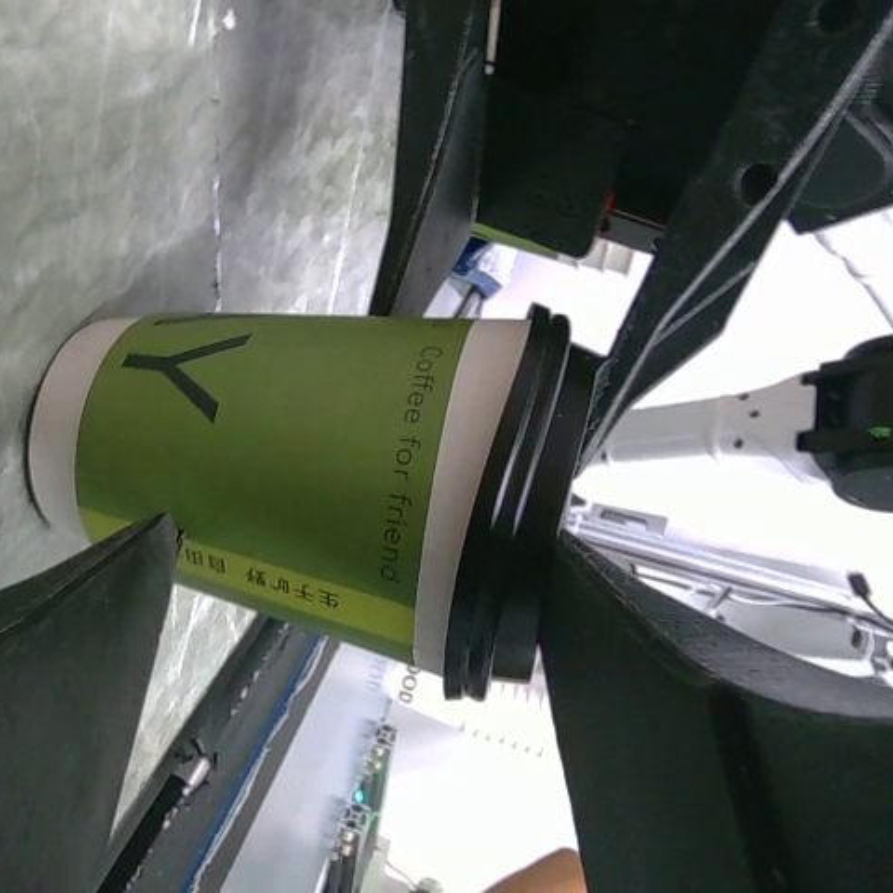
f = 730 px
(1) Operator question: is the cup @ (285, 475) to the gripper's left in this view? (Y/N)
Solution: Y.
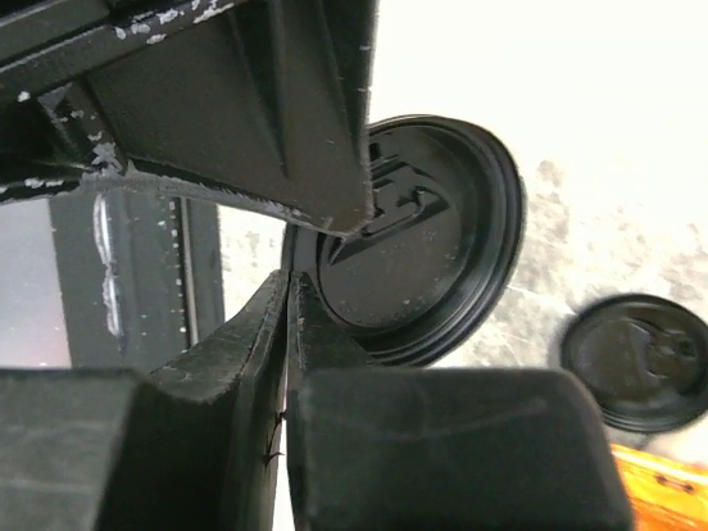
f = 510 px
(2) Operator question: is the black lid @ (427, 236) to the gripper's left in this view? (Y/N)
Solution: N.
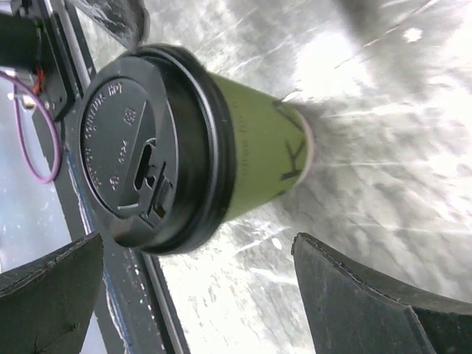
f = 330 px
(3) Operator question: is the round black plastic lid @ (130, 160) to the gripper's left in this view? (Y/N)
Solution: Y.
